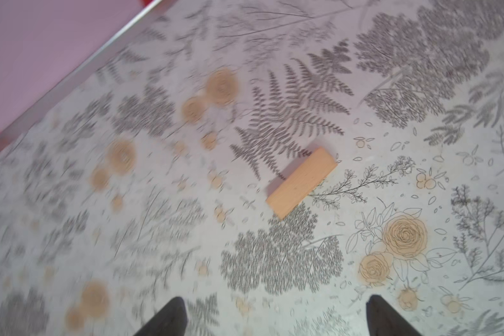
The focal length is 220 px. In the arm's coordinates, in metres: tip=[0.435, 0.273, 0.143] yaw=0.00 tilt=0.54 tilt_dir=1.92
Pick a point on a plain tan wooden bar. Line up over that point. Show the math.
Plain tan wooden bar: at (318, 165)
Going straight down, the gripper lands at: (301, 245)
Error right in the picture ~ 0.017 m
Error up in the picture ~ 0.076 m
Picture right, in the arm's axes = (cos(yaw), sin(yaw)) = (cos(0.00), sin(0.00)) = (1.000, 0.000)
Picture up, in the arm's axes = (-sin(yaw), cos(yaw)) = (0.000, 1.000)
Move = error right * picture right + error up * picture up = 0.017 * (1.000, 0.000) + 0.076 * (0.000, 1.000) = (0.017, 0.076) m
New position = tip + move = (0.435, 0.273) + (0.017, 0.076) = (0.452, 0.349) m
Length of the move = sqrt(0.017**2 + 0.076**2) = 0.078 m
Lined up to begin with (within 0.02 m)? 0.078 >= 0.02, so no
